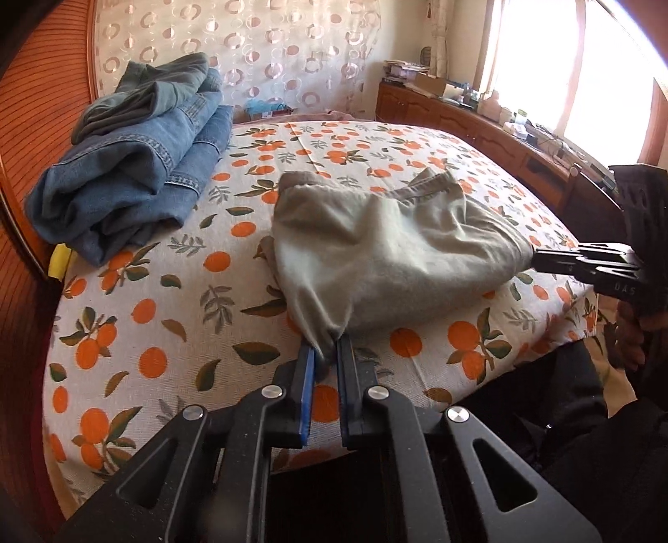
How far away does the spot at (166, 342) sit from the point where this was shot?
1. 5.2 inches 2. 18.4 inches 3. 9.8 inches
1.
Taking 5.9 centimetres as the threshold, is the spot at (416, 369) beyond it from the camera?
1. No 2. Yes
2.
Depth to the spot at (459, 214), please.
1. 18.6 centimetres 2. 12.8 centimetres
1.
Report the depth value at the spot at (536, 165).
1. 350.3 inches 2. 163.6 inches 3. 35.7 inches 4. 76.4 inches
3.
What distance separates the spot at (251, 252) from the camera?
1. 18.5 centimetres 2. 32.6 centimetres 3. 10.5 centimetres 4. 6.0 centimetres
1.
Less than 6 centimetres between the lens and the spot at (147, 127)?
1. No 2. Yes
1.
